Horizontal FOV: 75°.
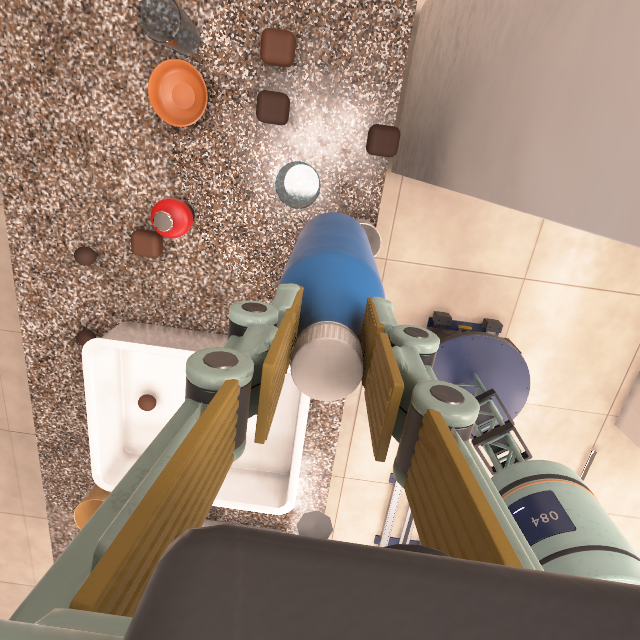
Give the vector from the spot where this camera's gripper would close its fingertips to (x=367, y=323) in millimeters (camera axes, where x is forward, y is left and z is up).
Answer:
(2, -19, 6)

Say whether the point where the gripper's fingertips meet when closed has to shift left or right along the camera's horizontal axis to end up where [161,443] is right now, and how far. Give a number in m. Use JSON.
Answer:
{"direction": "left", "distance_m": 0.045}

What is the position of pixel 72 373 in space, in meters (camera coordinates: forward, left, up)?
(1.072, 0.633, -0.137)

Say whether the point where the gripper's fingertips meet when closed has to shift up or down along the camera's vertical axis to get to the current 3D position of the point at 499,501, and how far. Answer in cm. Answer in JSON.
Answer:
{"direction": "down", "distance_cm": 3.8}

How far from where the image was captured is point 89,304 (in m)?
1.000

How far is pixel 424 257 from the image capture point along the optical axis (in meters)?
1.796

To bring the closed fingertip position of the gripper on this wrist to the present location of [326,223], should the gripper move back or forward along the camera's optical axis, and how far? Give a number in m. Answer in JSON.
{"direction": "forward", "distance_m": 0.142}

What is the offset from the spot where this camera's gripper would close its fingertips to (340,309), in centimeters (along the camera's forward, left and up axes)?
(1.7, -0.6, 1.4)

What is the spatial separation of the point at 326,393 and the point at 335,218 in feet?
0.697

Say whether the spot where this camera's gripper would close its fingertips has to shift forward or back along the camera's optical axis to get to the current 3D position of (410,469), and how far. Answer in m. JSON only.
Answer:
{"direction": "back", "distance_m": 0.073}

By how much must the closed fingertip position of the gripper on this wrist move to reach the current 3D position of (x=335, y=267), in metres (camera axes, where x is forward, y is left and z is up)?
(0.039, -0.004, 0.039)

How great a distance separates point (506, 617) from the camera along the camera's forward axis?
0.069 feet

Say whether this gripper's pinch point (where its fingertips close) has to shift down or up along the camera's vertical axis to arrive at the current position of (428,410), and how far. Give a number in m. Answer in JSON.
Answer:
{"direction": "down", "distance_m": 0.019}

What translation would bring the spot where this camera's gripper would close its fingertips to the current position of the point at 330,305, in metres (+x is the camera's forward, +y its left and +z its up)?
(0.017, -0.001, 0.016)

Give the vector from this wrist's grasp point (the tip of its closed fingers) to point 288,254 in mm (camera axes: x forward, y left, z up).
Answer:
(729, 75, 154)

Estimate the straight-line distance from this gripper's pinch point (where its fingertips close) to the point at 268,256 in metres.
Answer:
0.758

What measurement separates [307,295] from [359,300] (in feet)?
0.096

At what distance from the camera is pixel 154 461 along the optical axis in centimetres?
10.0

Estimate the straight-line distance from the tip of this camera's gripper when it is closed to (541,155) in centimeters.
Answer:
37.2

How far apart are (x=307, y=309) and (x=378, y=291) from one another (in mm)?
53
